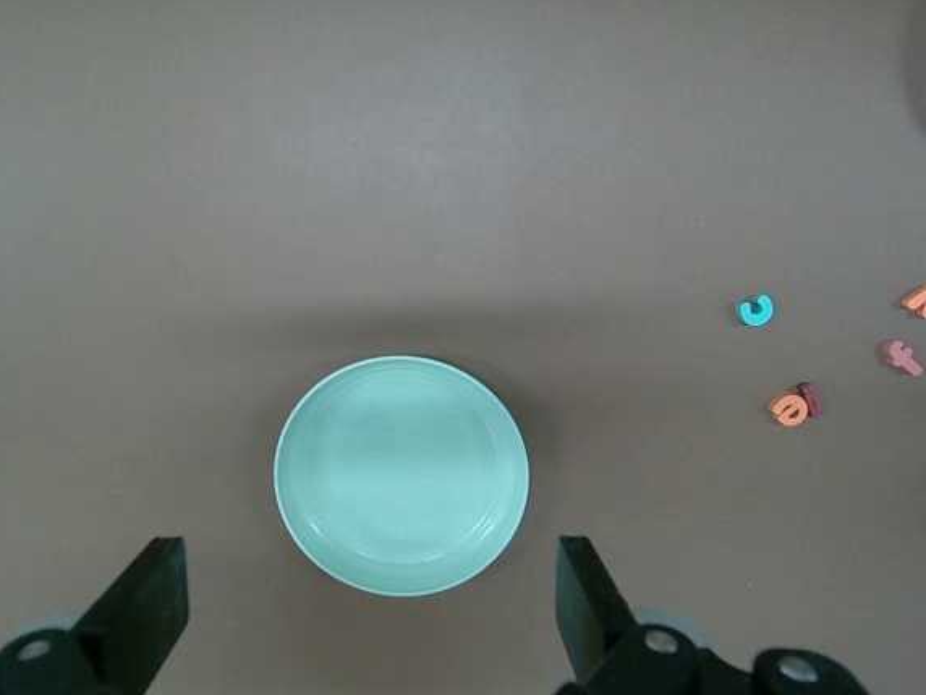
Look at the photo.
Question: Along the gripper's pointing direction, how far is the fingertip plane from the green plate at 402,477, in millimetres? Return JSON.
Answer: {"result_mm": 335}

